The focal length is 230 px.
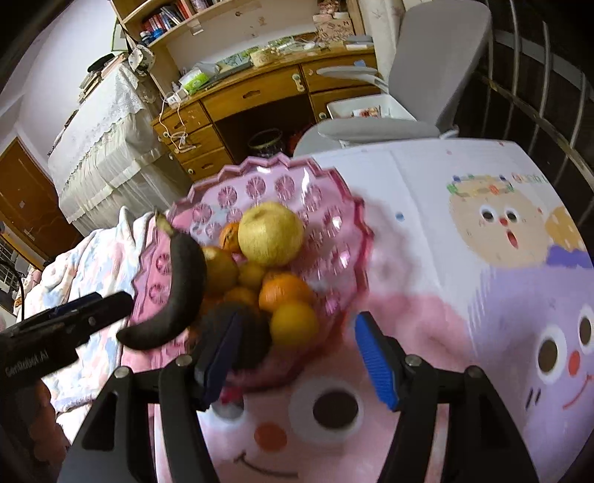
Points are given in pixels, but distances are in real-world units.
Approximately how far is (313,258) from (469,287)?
0.173 meters

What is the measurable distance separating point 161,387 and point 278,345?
99 mm

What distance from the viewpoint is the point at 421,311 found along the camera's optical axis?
0.194 metres

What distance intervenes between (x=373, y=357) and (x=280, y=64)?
107.2 centimetres

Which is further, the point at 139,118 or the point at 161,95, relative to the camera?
the point at 161,95

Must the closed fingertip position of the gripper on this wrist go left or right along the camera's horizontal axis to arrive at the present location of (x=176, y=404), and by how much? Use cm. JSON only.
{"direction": "left", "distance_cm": 3.9}

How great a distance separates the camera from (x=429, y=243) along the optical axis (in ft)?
0.742

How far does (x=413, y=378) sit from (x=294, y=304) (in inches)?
4.10

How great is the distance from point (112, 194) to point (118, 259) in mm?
963

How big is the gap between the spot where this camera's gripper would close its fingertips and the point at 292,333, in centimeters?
2.4

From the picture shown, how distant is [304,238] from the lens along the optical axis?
25.4 cm

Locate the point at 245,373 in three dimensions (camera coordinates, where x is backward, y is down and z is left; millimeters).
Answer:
(-144, 84, 38)

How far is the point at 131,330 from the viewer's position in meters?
0.165

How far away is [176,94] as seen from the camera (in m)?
0.901

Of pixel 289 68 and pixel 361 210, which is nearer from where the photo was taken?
pixel 361 210

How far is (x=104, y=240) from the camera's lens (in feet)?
2.379

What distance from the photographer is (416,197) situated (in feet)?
0.862

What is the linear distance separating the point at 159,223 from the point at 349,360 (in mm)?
224

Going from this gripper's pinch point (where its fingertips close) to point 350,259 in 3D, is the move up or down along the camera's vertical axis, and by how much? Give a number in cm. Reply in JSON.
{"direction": "up", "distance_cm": 3.4}

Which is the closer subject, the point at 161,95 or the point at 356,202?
the point at 356,202

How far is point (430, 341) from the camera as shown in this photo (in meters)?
0.176

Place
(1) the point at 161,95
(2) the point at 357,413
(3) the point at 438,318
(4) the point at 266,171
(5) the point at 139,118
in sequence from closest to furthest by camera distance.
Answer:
(2) the point at 357,413 → (3) the point at 438,318 → (4) the point at 266,171 → (5) the point at 139,118 → (1) the point at 161,95

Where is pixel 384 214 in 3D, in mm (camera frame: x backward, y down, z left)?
(-263, -52, -107)

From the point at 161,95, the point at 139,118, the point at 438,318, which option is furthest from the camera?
the point at 161,95

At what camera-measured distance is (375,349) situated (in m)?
0.086

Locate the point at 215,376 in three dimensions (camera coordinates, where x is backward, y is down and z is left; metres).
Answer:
(-0.072, 0.045, 0.031)

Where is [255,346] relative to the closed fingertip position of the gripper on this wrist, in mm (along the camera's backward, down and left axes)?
(-13, 24, 29)
